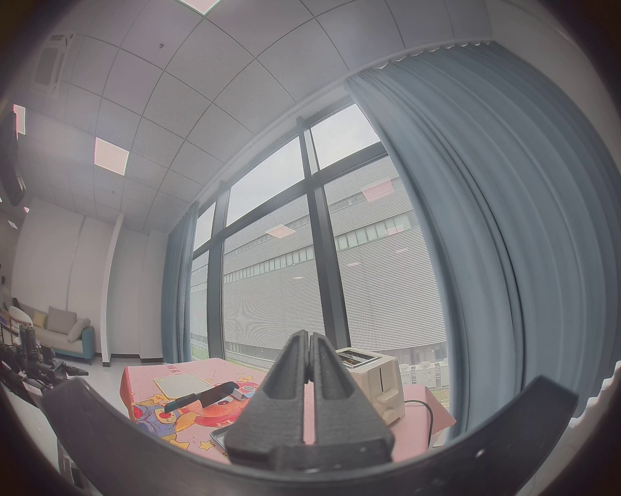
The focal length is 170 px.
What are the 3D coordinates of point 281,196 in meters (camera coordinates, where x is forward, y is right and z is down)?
(1.435, -0.256, -0.454)

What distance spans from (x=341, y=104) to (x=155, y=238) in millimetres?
4408

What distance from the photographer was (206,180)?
2.262m

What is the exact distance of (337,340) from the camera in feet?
2.807

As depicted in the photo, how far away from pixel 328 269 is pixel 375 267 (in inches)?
10.79

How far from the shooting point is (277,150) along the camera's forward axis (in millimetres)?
1796

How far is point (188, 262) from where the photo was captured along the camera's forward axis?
2.161 metres

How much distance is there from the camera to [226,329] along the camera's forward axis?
5.276ft

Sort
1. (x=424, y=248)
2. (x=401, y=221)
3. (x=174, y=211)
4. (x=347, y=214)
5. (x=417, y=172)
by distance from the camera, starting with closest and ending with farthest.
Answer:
1. (x=417, y=172)
2. (x=424, y=248)
3. (x=401, y=221)
4. (x=347, y=214)
5. (x=174, y=211)

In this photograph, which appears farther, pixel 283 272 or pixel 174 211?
pixel 174 211

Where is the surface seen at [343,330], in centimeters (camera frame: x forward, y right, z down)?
(89.5, 18.9, 47.8)

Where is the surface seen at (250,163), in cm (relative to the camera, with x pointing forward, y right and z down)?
(202.7, -80.0, -111.8)

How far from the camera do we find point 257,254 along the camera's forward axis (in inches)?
60.17

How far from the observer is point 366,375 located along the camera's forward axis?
0.278 m

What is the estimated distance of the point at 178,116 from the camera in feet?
4.157

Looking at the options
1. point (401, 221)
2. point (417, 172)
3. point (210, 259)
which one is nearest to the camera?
point (417, 172)

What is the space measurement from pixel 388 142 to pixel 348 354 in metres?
1.063

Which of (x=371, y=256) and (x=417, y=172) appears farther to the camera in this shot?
(x=371, y=256)

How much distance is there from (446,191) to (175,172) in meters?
3.058

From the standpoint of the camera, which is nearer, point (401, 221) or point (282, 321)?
point (401, 221)

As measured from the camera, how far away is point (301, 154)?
1401 millimetres

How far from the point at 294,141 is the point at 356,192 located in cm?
106.9

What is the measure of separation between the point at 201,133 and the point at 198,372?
2.348 m
